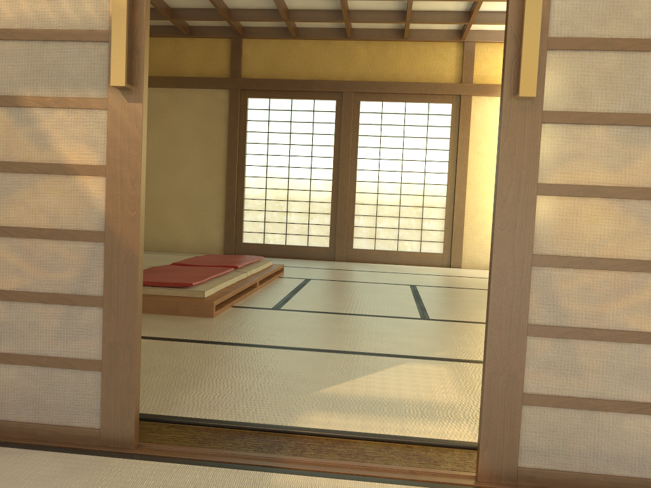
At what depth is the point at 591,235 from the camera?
1417mm

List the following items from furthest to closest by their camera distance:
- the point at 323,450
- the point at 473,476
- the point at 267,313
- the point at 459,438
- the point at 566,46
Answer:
1. the point at 267,313
2. the point at 459,438
3. the point at 323,450
4. the point at 473,476
5. the point at 566,46

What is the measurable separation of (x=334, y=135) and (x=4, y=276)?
241 inches

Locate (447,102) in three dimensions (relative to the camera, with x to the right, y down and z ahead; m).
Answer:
(1.57, -1.82, 7.26)

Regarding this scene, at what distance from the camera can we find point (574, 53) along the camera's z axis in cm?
140

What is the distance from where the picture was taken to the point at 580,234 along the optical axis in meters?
1.42

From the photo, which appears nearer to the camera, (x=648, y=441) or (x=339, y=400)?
(x=648, y=441)

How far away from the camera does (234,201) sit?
7.59 m

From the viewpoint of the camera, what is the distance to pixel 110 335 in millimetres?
1556

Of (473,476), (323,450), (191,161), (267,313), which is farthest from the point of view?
(191,161)

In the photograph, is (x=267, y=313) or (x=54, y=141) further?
(x=267, y=313)

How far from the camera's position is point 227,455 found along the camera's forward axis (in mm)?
1569

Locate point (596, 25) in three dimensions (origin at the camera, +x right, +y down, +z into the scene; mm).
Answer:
(666, -539, 1388)

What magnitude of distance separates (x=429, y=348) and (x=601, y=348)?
150 centimetres

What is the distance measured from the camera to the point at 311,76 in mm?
7435

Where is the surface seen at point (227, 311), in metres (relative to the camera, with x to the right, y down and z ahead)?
(-0.63, 0.44, 3.63)

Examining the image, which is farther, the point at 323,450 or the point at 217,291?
the point at 217,291

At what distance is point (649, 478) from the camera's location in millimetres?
1437

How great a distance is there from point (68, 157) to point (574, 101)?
134 cm

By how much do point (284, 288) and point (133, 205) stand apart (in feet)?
10.7

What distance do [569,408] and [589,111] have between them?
75 centimetres

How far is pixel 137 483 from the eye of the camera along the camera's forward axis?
1.38 metres

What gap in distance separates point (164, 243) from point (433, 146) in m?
3.87
